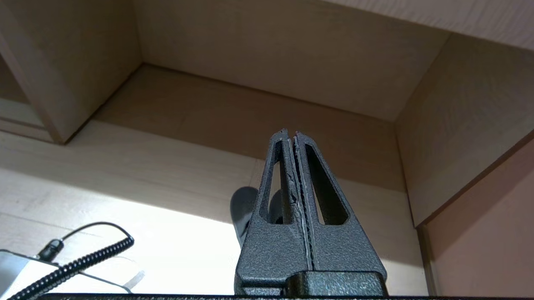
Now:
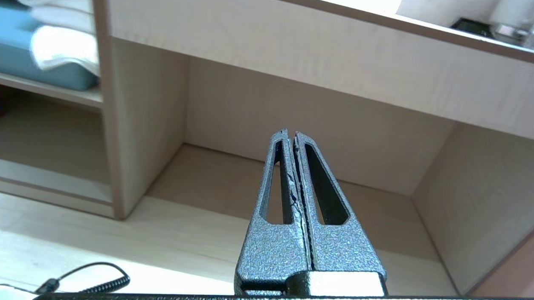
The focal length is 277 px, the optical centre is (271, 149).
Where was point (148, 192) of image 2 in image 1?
[94, 116]
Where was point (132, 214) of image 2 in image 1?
[74, 138]
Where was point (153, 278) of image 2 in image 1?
[87, 201]
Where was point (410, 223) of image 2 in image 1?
[385, 150]
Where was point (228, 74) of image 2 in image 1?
out of view
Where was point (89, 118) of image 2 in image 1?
hidden
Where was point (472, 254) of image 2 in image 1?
[436, 185]
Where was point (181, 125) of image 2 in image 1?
[132, 41]
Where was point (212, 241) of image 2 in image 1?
[155, 166]
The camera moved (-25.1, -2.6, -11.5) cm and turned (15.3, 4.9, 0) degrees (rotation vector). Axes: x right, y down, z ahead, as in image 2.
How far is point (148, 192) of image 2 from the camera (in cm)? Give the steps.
Same point in image 1: (94, 116)
Lens distortion: small
With the camera's turn undone = (94, 116) rotated by (-15.3, -4.9, 0) degrees = (58, 191)
Shift in x = 58 - 148 = -90 px
Pixels from centre = 58 - 271 = -213 px
Depth = (focal length * move right - pixels from centre * move ahead) / shift = (277 * (-25.1) - (-213) * (-11.5)) / (-90) = (-6952.7 - 2449.5) / (-90) = -9402.2 / (-90) = 104.5 cm
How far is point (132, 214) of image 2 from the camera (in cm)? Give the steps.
Same point in image 1: (74, 138)
Lens distortion: small
With the camera's turn undone = (74, 138) rotated by (-15.3, -4.9, 0) degrees = (30, 215)
Shift in x = 30 - 132 = -102 px
Pixels from centre = 30 - 271 = -241 px
Depth = (focal length * move right - pixels from centre * move ahead) / shift = (277 * (-25.1) - (-241) * (-11.5)) / (-102) = (-6952.7 - 2771.5) / (-102) = -9724.2 / (-102) = 95.3 cm
